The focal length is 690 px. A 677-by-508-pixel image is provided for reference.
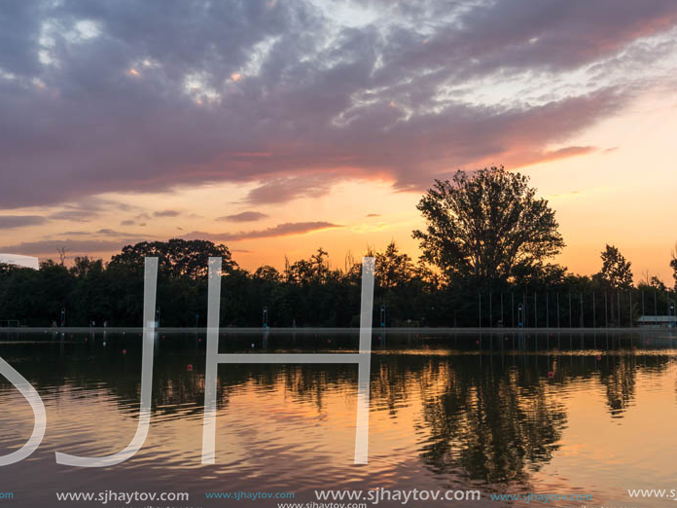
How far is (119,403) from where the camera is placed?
22381mm

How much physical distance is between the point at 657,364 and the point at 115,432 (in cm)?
2935

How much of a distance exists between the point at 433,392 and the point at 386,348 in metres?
30.9

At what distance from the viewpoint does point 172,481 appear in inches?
488

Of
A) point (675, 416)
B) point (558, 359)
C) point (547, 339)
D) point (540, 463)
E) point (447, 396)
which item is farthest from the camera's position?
point (547, 339)

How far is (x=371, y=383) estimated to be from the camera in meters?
27.9

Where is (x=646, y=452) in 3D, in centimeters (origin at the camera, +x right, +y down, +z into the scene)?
(649, 418, 1425)

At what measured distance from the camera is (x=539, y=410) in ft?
65.9

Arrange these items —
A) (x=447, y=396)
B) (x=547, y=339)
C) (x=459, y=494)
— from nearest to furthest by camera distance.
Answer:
(x=459, y=494), (x=447, y=396), (x=547, y=339)

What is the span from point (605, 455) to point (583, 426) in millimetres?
3350

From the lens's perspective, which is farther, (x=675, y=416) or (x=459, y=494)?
(x=675, y=416)

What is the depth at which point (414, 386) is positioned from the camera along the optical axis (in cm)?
2675

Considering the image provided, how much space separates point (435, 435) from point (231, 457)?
16.4 feet

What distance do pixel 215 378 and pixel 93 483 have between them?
18488 mm

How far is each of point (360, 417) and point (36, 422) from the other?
8.55 meters

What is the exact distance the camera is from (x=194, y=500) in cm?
1130

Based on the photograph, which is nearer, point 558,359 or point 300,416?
point 300,416

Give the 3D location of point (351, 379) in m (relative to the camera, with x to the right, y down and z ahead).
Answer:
(0.58, 5.38, 29.74)

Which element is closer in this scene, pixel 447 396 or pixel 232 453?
pixel 232 453

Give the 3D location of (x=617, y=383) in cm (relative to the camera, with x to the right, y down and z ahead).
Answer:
(1108, 518, 2689)

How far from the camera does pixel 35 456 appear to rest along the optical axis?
14499mm

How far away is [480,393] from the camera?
957 inches

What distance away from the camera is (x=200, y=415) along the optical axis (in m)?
19.8
